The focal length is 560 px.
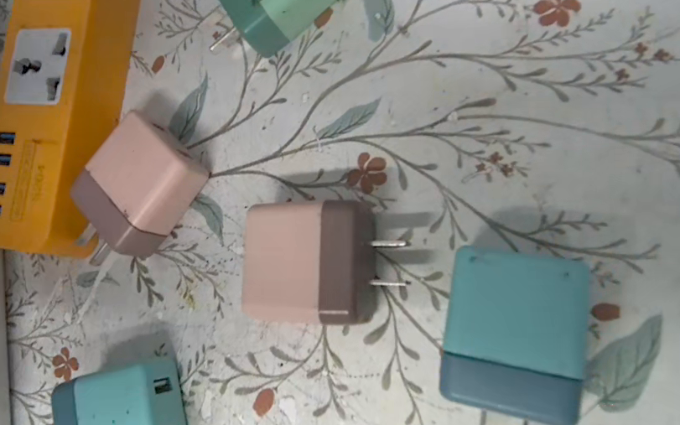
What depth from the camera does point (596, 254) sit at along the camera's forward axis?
0.651ft

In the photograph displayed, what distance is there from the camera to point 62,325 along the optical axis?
265 mm

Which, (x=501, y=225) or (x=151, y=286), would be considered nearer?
(x=501, y=225)

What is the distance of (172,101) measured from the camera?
26.2cm

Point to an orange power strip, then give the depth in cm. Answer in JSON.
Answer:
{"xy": [57, 73], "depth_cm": 24.6}

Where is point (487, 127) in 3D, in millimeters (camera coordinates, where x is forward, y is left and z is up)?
(215, -55, 30)

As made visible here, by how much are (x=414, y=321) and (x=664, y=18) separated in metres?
0.134

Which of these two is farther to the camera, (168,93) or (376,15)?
(168,93)

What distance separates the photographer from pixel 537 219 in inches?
8.11

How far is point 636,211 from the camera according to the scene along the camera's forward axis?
0.644ft

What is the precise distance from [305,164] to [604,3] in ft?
0.414

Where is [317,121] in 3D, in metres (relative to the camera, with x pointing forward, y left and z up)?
(0.237, 0.011, 0.037)

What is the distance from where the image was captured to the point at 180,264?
24.9 cm

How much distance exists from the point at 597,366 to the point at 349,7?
0.159 meters

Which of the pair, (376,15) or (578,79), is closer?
(578,79)

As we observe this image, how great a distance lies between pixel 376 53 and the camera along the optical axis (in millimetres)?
233

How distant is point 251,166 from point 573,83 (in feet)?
0.431

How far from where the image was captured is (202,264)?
24.6cm
